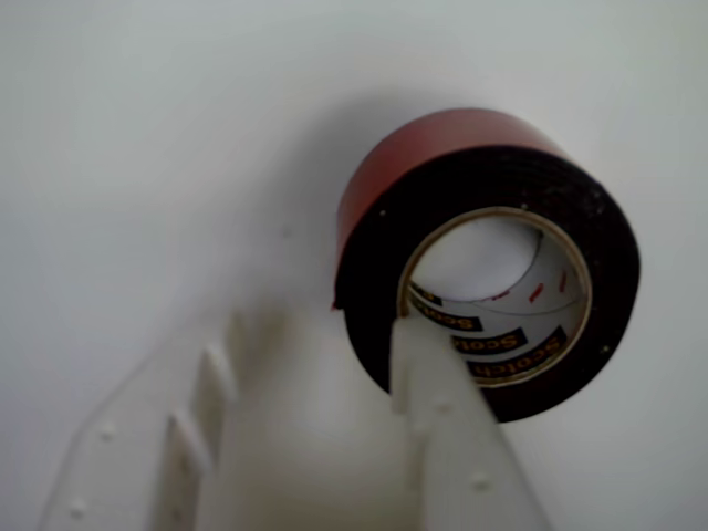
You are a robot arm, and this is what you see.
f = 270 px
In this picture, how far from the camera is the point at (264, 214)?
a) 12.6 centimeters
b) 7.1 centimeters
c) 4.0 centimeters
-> a)
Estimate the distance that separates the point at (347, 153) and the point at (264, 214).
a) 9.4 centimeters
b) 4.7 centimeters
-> b)
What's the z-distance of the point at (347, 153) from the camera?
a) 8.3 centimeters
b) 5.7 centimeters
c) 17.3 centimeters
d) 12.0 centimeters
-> d)
